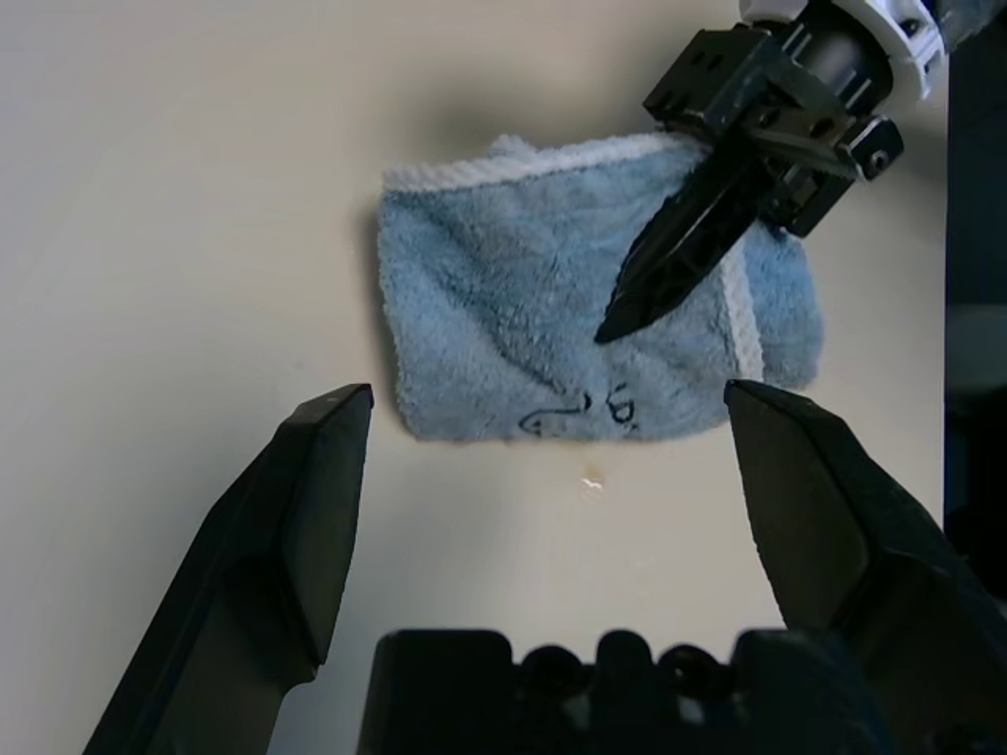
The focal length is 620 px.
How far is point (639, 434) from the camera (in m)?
0.245
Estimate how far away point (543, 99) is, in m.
0.313
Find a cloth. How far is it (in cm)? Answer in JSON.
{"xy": [505, 244], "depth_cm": 20.9}
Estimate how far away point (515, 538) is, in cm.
23.1
